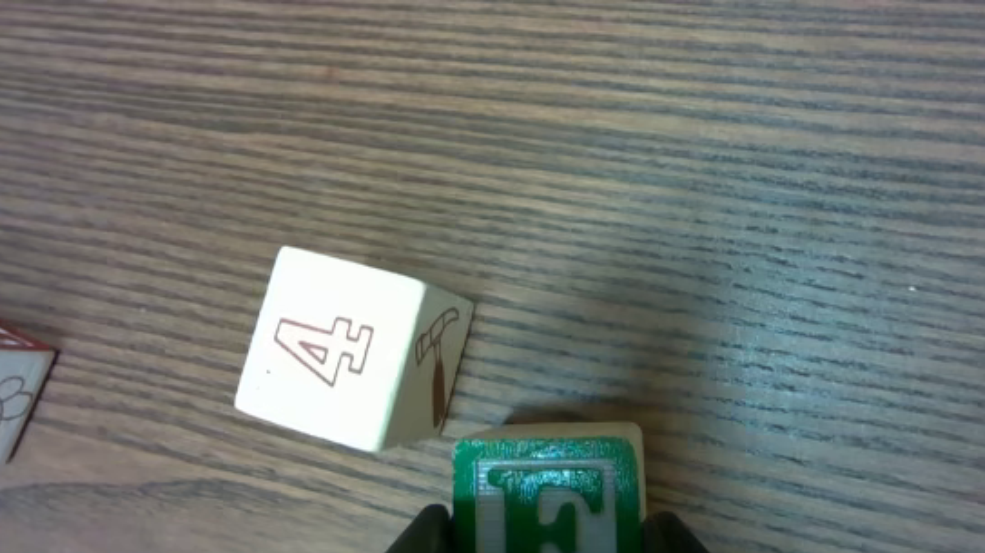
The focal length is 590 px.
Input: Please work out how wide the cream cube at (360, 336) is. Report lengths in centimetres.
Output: Roughly 3.8 cm.
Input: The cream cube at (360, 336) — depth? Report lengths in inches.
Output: Roughly 4.0 in.
